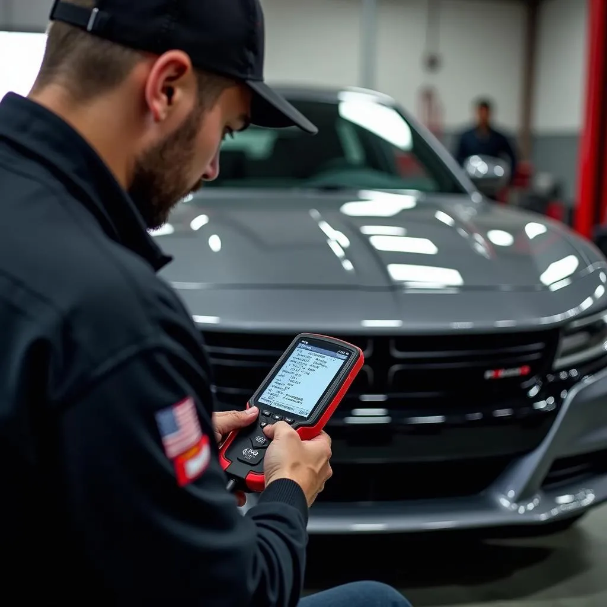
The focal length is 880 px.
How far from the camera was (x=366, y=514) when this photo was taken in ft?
6.72

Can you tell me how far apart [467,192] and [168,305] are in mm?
2742

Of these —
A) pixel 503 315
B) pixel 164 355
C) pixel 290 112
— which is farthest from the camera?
pixel 503 315

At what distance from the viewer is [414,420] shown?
2.07 meters

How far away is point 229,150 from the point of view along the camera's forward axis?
330 centimetres

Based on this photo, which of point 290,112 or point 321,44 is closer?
point 290,112

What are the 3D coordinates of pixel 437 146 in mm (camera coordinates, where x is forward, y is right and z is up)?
(3465, 527, 618)

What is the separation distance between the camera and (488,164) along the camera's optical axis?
11.4ft

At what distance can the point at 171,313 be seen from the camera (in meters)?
0.69

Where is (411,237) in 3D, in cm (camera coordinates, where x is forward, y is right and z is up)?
(248, 30, 18)

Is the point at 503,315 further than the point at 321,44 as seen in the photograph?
No

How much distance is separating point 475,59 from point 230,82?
550 inches

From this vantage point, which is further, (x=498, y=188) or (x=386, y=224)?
(x=498, y=188)

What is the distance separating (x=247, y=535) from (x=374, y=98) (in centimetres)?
304

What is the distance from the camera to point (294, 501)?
36.7 inches

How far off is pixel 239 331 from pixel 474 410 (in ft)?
1.96

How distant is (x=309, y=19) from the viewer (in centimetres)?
1316

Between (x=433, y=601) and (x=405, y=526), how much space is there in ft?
0.83

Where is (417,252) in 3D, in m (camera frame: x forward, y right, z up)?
(2.36, 0.30, 0.14)

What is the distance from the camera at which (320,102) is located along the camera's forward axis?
11.4ft

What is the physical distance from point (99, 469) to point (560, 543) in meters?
2.14

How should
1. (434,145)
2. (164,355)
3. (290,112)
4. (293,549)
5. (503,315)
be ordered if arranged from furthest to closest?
(434,145) → (503,315) → (290,112) → (293,549) → (164,355)

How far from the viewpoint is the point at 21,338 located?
2.10ft
